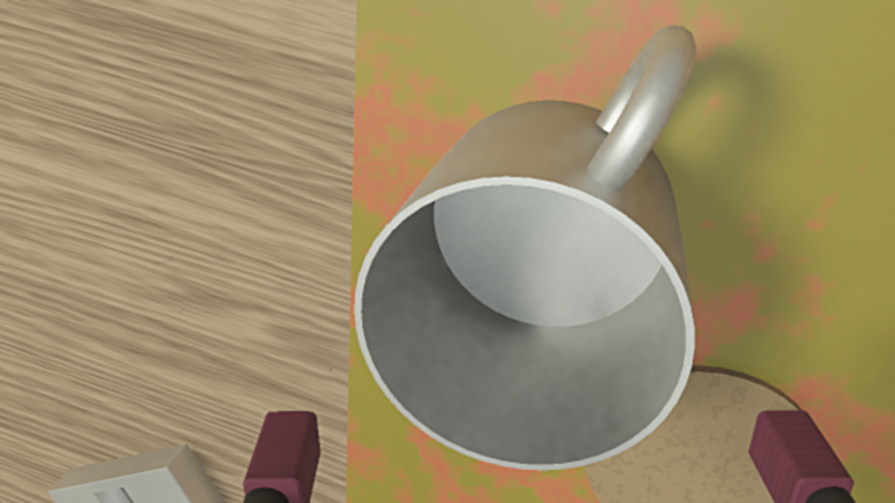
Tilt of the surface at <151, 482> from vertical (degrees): 90
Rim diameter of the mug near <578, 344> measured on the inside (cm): 8.1
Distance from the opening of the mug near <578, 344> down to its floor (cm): 7.0
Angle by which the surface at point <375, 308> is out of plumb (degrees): 0
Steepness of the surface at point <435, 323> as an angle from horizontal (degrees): 89
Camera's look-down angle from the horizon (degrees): 61
